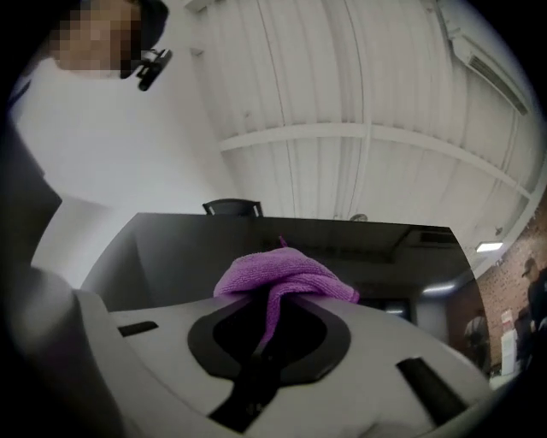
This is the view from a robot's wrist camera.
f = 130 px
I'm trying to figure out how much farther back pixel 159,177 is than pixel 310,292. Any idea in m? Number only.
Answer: 0.617
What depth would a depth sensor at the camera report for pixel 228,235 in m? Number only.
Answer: 0.265
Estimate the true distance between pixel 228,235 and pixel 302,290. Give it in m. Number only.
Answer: 0.212
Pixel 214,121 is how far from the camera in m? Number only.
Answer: 1.104
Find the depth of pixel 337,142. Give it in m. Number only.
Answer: 1.074
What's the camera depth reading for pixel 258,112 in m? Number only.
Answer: 1.074
